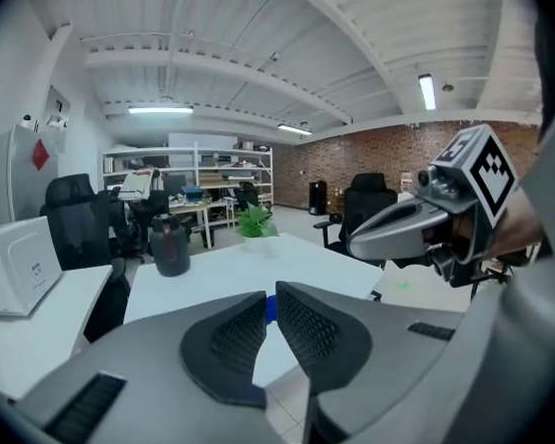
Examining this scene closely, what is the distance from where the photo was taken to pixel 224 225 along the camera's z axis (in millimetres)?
3619

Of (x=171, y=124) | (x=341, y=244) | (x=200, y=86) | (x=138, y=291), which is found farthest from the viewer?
(x=171, y=124)

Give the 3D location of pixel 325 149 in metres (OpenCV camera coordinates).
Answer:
(1.563, -2.316, 4.477)

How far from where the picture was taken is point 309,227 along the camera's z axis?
3678 mm

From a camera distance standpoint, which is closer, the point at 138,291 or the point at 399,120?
the point at 138,291

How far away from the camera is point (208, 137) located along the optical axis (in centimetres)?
420.9

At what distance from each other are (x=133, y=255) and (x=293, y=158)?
18.394 ft

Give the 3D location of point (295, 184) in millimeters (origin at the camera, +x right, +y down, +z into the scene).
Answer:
(682, -1422, 5678)

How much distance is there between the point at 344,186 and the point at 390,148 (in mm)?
1637

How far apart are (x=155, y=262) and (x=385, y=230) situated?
25.29 inches

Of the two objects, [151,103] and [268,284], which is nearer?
[268,284]

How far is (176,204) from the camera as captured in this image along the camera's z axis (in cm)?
212.1

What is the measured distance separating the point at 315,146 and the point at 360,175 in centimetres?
399.8

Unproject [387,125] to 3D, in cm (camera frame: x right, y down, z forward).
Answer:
(277.5, -233.3, 288.6)

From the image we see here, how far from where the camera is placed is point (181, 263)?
48.6cm

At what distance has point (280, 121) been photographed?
391.7cm

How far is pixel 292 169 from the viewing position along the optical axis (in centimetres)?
568.4

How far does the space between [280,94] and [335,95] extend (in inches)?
46.25

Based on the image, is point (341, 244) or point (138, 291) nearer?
point (138, 291)

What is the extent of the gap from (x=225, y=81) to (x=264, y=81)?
71.5cm

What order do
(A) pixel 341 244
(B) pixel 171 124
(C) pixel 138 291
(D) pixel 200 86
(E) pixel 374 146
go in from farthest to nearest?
(E) pixel 374 146, (B) pixel 171 124, (D) pixel 200 86, (A) pixel 341 244, (C) pixel 138 291

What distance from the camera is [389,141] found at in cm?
301.8

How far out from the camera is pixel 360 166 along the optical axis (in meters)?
3.74
